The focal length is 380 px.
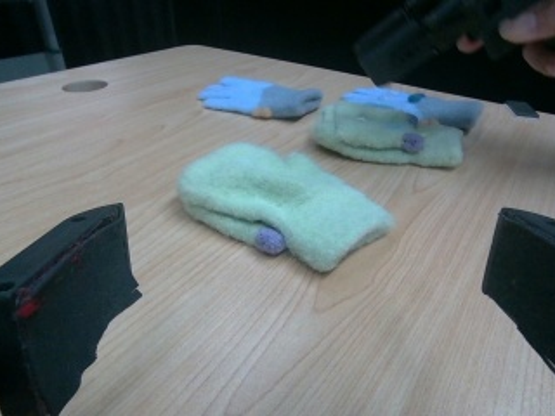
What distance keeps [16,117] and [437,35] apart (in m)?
0.364

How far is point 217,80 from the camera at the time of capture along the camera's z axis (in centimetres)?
46.5

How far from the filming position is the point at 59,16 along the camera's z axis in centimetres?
150.7

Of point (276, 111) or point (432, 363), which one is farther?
point (276, 111)

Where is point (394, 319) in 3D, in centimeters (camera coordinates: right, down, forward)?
(5.1, 4.9, 16.6)

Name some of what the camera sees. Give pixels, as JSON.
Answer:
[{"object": "blue glove", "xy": [411, 104]}]

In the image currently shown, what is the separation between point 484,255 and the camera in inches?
7.99

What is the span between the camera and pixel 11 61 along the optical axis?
4.602 ft

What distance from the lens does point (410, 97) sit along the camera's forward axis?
381 mm

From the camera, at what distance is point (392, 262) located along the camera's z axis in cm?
19.6

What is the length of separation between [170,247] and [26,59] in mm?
1656

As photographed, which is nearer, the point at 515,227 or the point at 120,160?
the point at 515,227

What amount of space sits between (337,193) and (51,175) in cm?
19.8

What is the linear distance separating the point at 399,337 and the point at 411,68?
17.1cm

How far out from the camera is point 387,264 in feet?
0.640

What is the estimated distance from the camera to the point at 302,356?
0.488 ft

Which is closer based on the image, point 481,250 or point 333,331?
point 333,331

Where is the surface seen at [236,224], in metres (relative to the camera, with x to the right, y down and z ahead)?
(-0.022, 0.009, 0.206)
